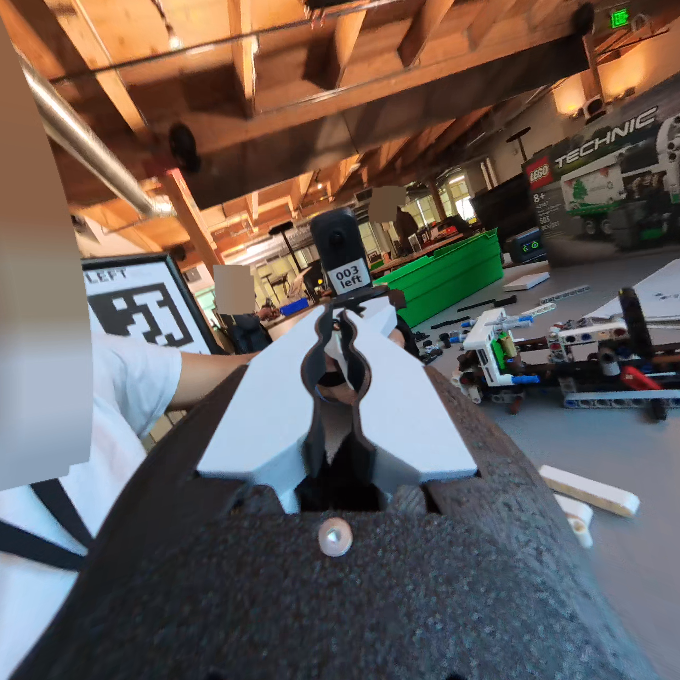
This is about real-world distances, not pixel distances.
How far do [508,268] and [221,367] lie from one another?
67.8cm

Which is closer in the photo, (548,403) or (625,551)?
(625,551)

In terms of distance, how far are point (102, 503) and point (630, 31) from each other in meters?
8.752

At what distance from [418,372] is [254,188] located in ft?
16.057

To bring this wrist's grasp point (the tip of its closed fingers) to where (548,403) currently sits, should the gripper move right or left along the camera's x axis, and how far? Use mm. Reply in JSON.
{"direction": "right", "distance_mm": 154}

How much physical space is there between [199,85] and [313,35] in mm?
1401

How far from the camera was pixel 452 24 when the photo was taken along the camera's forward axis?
3855 millimetres

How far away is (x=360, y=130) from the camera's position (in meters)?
4.337

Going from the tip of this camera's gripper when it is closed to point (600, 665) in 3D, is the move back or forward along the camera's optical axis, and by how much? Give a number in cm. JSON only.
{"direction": "back", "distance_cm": 11.5}

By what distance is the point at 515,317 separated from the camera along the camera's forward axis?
0.220m

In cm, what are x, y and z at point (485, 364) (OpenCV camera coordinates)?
(10.7, 1.8, 21.0)

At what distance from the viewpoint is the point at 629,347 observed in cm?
17.1

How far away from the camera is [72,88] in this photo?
2.587 m

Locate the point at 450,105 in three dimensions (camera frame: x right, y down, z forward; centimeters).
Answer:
(175.9, -373.0, 453.5)

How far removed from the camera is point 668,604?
3.84 inches

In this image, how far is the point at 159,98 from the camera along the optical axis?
3123 mm

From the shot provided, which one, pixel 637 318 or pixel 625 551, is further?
pixel 637 318

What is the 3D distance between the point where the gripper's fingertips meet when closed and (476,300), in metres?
0.473

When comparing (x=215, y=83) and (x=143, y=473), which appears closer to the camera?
(x=143, y=473)

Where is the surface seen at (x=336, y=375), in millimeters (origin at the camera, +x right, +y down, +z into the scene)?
(-3, 32, 255)

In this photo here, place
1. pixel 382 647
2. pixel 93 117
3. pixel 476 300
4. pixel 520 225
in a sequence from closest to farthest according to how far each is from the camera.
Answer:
pixel 382 647
pixel 476 300
pixel 520 225
pixel 93 117

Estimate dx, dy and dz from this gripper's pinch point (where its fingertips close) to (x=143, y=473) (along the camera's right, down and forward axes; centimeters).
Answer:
(-4.3, 4.5, -8.9)

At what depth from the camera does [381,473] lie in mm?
70

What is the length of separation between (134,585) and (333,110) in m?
5.014

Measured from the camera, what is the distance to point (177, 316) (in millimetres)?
655

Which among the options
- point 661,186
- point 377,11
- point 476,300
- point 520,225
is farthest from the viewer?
point 377,11

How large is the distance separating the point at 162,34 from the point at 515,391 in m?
4.024
